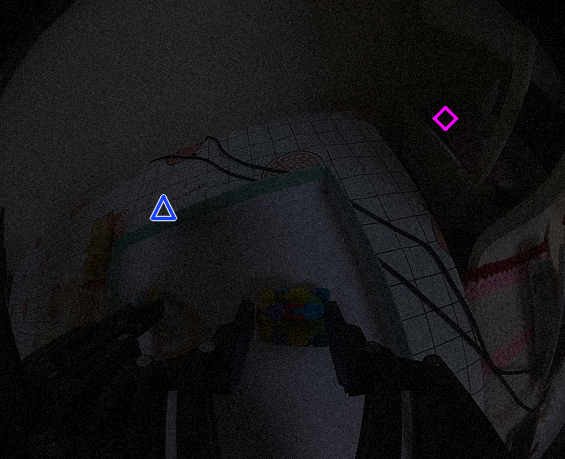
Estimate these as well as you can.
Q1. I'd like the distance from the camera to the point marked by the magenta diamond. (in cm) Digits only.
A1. 26.9

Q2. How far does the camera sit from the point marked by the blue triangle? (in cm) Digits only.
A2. 23.3

